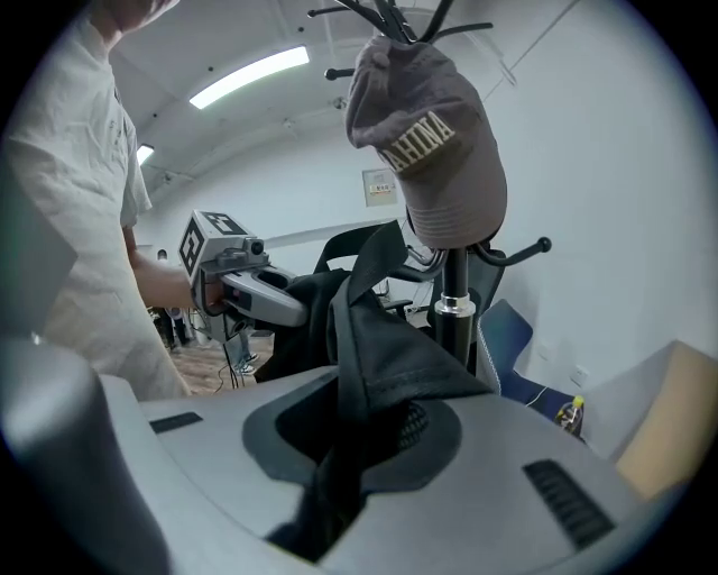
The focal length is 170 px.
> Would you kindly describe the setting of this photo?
It is an indoor room with white walls and bright ceiling lights.
> Could you estimate how far the spot at pixel (389, 182) is from the camera? (Unit: centimeters)
232.9
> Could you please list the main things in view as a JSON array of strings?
["baseball cap", "coat rack", "black bag with straps", "person in a light T-shirt", "hand-held gripper with a marker cube", "blue chair", "bottle with a yellow top", "ceiling light"]
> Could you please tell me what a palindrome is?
A palindrome is a word or phrase that reads the same forwards and backwards, such as "level".
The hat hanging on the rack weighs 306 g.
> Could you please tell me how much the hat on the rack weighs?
The hat on the rack weighs 306 g.
> What is the true 3D distance from the spot at pixel (404, 203) to the cap at (432, 147)? (Unit: centimeters)
263.5
> Estimate the distance from the camera to the cap at (432, 147). (Unit: centimeters)
10.7
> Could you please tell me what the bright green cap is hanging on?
The cap is greyish-brown, not green.
> So how far away from us is the pole at (452, 304) in this picture? (Unit: centimeters)
20.7
